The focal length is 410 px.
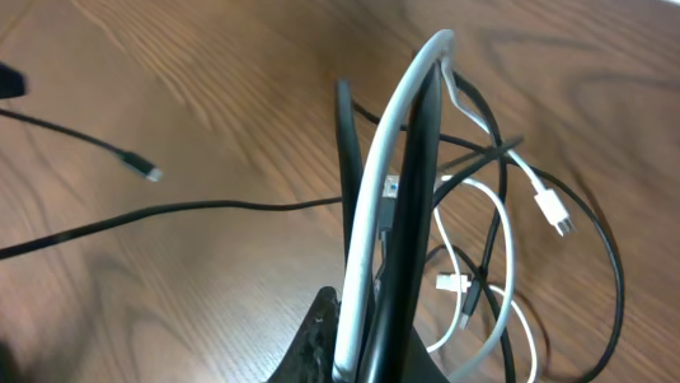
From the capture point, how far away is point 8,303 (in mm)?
546

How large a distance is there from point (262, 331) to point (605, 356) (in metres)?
0.291

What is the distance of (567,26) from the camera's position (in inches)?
14.61

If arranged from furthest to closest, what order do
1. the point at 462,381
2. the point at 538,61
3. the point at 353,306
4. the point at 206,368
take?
the point at 206,368
the point at 538,61
the point at 462,381
the point at 353,306

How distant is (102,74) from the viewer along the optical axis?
592mm

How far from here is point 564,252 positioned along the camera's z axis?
0.331 meters

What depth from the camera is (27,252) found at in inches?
21.89

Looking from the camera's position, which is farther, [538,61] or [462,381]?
[538,61]

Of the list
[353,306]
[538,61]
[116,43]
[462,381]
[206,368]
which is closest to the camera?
[353,306]

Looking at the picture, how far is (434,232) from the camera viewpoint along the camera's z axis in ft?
1.220

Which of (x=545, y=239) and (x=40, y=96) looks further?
(x=40, y=96)

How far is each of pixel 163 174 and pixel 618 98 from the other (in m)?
0.482

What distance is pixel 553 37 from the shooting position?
37.3 cm

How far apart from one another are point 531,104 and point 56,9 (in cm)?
75.1

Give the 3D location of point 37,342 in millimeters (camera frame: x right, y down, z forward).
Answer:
(-369, 184, 512)

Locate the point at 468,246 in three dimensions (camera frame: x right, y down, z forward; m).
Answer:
(0.111, 0.047, 0.358)

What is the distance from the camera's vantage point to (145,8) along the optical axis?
0.594 meters

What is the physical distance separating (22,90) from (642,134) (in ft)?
1.472

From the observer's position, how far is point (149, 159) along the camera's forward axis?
517 mm

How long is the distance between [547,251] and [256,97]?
13.51 inches

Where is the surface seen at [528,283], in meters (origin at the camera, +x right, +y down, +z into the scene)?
(0.153, 0.074, 0.335)

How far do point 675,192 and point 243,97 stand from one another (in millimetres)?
428

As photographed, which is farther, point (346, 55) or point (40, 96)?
point (40, 96)
